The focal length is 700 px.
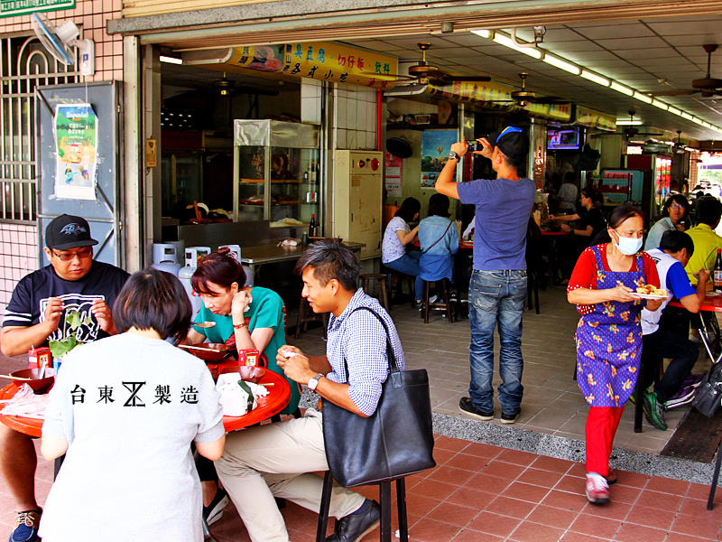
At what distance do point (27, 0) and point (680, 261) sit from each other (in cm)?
528

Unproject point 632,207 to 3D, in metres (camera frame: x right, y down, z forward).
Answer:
(1.45, -0.34, 3.72)

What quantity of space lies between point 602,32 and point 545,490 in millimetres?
5839

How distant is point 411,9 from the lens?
4.27 m

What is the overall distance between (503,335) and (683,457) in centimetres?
132

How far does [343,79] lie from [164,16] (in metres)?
3.13

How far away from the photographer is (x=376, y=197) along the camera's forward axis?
30.2ft

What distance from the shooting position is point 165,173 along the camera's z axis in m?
12.5

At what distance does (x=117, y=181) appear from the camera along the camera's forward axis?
570 cm

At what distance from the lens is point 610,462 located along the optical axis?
4266 millimetres

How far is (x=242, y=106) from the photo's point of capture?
14359mm

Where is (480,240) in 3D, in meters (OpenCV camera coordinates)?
(0.82, -0.21, 4.75)

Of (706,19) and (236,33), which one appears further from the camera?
(706,19)

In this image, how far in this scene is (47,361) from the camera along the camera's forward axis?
122 inches

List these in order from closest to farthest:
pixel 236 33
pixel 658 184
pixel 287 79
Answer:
pixel 236 33 < pixel 287 79 < pixel 658 184

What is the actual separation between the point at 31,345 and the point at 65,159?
119 inches

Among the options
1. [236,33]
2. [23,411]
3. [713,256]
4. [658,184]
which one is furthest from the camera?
[658,184]

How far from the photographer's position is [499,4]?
13.1ft

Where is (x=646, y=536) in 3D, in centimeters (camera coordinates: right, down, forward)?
(140, 130, 341)

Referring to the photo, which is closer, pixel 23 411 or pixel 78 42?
pixel 23 411

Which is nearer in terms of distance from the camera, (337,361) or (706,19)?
(337,361)

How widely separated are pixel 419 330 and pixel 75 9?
4571 millimetres

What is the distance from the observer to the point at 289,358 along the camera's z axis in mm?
2924
